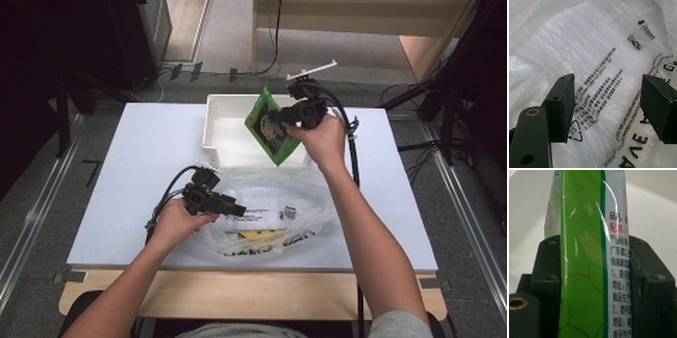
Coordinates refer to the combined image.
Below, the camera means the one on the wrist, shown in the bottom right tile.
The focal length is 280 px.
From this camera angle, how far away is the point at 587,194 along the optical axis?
0.089 m

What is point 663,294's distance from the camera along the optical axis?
79mm

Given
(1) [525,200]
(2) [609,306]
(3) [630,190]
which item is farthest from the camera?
(3) [630,190]

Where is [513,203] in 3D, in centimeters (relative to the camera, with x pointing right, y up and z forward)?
(-8.2, 5.3, 28.8)

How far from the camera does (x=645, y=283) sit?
0.257 feet

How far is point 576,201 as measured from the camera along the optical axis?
0.088 m

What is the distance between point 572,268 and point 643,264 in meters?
0.021

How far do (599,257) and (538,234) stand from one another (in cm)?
25.5

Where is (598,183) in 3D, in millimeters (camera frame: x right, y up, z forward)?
(2, 22, 90)

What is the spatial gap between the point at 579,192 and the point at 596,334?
0.043m

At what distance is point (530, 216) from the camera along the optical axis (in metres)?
0.319

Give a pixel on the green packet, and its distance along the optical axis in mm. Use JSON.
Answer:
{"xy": [586, 256], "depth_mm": 83}

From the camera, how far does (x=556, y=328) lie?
8.0 cm

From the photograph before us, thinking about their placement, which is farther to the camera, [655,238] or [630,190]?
[630,190]

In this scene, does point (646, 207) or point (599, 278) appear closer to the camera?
point (599, 278)

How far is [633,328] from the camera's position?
8.5cm

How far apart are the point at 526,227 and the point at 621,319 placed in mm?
260

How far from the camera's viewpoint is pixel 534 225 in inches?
13.00
